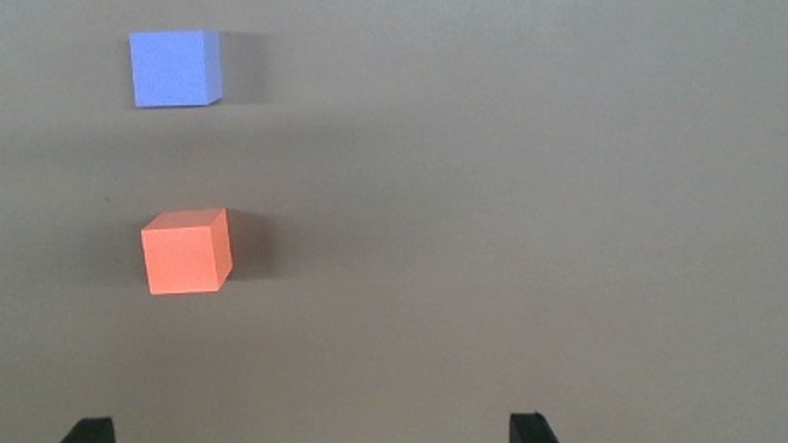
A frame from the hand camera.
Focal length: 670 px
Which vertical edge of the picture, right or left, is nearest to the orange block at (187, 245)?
Left
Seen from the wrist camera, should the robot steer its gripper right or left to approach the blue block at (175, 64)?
Left
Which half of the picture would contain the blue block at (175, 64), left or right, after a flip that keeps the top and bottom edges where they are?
Right
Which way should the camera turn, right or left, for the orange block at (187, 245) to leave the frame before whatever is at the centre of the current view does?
Right
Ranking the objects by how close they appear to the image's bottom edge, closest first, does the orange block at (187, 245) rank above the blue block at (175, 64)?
Yes
